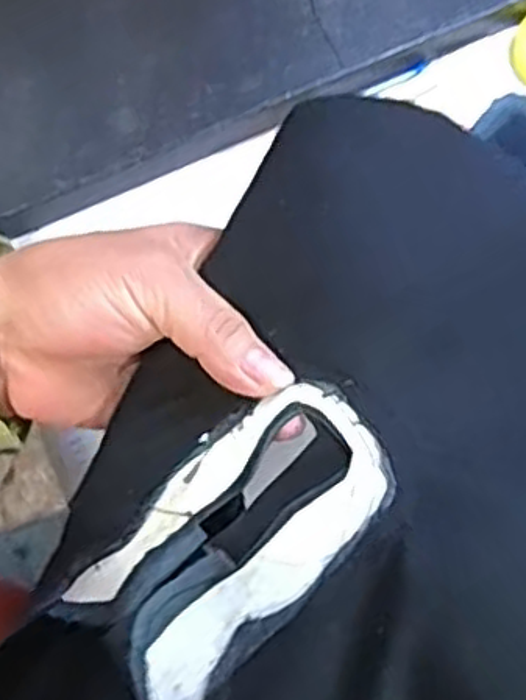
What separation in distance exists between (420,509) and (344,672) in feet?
0.162

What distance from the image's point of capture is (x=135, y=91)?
1.372 ft

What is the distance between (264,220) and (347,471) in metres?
0.082

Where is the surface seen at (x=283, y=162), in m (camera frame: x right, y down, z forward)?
(0.007, -0.059, 0.274)

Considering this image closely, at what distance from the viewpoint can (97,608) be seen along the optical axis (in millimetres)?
281

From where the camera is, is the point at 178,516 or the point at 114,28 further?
the point at 114,28

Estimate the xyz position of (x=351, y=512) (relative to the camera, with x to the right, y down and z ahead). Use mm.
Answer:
(26, 47, 263)

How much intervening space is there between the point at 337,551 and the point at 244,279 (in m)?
0.089

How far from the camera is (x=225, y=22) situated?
1.397 feet

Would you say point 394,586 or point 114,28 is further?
point 114,28

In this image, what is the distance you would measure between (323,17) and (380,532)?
27.4 centimetres

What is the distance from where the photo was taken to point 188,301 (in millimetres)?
276

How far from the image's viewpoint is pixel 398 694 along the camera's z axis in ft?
0.802

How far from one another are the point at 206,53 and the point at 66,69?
0.067 metres

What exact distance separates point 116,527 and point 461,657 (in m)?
0.110

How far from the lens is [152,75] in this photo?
42.0cm

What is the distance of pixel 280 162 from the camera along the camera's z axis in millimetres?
275

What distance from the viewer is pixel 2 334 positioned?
0.281 metres

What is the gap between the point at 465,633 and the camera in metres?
0.245

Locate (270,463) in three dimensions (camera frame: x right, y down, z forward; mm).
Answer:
(3, 35, 279)
